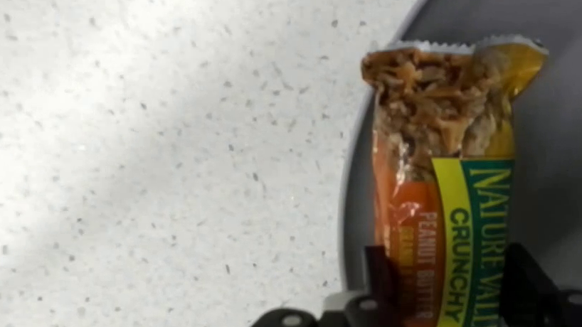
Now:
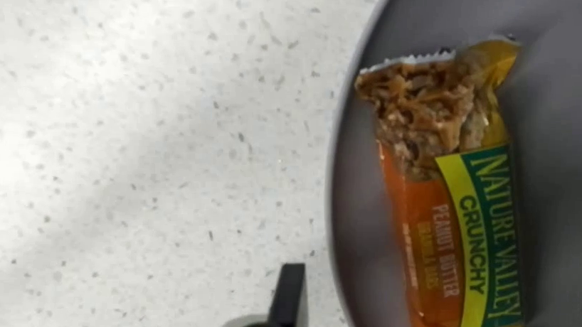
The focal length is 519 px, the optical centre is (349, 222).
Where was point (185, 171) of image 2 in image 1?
[202, 210]
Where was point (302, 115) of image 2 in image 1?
[312, 154]
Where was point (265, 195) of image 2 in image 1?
[278, 230]
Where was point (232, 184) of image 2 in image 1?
[247, 220]
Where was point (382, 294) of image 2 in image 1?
hidden
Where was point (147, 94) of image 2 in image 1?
[165, 138]
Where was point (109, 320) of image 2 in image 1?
out of view
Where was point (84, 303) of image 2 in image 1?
out of view
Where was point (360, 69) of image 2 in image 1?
[368, 113]
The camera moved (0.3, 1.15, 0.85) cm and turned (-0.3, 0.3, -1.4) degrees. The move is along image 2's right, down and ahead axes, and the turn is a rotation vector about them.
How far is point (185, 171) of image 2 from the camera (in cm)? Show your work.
Same point in image 1: (202, 210)
Lens distortion: small
Without the rotation = (202, 210) rotated by (0.3, -0.3, 1.4) degrees = (199, 204)
Parallax in y = 204 - 171 = 33 px
Pixels from centre = 204 - 222 = -18 px
Depth = (focal length * move down - pixels from centre * move ahead) / parallax = (519 * 1.15 - (-18) * 0.85) / 33 = (596.85 - (-15.3)) / 33 = 612.15 / 33 = 18.6 cm
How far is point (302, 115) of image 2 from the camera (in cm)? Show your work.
Same point in image 1: (312, 154)
Lens distortion: small
Without the rotation = (312, 154) rotated by (0.3, -0.3, 1.4) degrees = (311, 150)
Parallax in y = 150 - 115 = 35 px
Pixels from centre = 150 - 222 = -72 px
Depth = (focal length * move down - pixels from centre * move ahead) / parallax = (519 * 1.15 - (-72) * 0.85) / 35 = (596.85 - (-61.2)) / 35 = 658.05 / 35 = 18.8 cm
